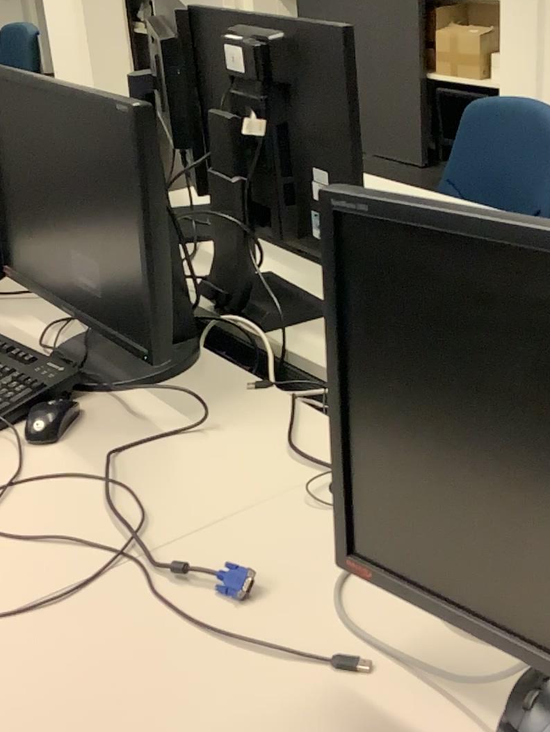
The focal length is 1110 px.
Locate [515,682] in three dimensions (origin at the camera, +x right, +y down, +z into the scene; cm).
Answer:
(22, 29, 101)

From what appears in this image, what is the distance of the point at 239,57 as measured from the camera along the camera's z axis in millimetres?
1890

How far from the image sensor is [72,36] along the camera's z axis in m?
3.40

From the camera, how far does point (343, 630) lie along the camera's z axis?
44.6 inches

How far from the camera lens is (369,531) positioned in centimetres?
99

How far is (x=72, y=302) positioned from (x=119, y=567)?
1.81 ft

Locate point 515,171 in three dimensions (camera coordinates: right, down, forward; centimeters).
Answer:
(55, -45, 250)

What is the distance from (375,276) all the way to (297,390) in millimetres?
794

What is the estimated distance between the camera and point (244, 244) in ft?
7.08

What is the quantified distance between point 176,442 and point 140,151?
40cm

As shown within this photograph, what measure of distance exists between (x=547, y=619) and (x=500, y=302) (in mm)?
256

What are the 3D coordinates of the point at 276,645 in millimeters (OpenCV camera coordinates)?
(2, 281, 1123)

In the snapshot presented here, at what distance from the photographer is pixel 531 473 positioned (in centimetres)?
83

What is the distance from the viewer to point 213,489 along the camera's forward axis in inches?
55.3

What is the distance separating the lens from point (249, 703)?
105cm

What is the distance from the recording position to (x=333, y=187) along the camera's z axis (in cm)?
89
